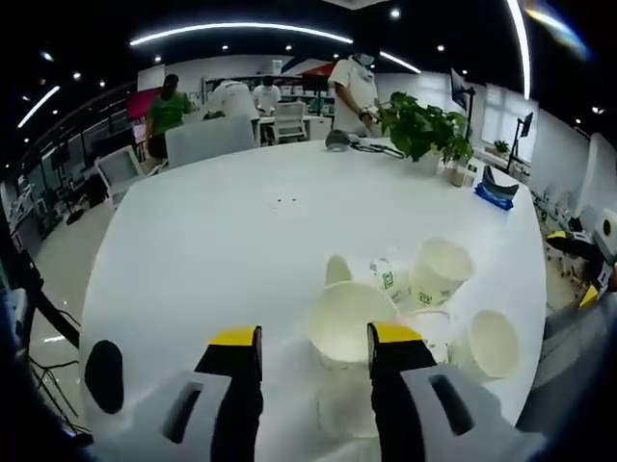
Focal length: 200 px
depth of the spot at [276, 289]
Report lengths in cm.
25.8
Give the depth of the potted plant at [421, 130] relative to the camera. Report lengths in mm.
542
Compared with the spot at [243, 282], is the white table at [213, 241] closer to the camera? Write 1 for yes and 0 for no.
0
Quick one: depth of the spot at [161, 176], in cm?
65.9
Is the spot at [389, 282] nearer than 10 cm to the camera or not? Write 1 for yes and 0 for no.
0
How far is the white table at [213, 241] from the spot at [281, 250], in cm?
13.0
